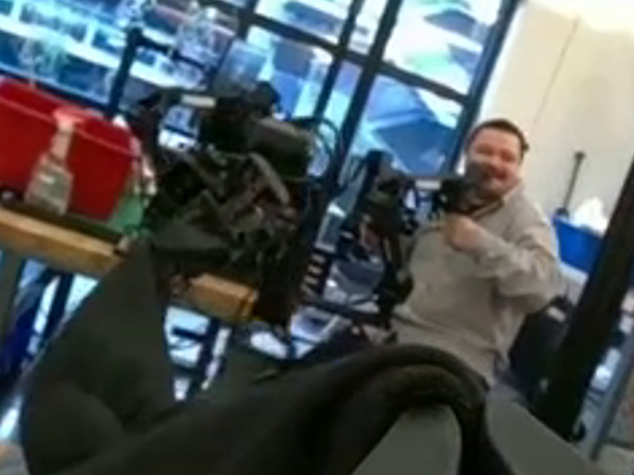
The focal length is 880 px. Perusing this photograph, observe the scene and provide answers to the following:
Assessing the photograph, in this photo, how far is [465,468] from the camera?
0.289ft

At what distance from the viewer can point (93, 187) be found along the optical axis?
2.242 metres

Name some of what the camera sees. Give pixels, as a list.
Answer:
- person (486, 241)

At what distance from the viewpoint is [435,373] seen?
101mm

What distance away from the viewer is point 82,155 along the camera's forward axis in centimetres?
222.9

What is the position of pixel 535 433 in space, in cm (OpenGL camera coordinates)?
(2.3, -2.1, -9.1)

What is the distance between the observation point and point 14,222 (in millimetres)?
2127

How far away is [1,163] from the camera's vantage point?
7.298ft

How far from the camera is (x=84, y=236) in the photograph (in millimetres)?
2178

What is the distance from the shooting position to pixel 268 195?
0.830m

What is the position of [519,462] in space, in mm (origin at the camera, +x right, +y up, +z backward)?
(20, -22, -83)
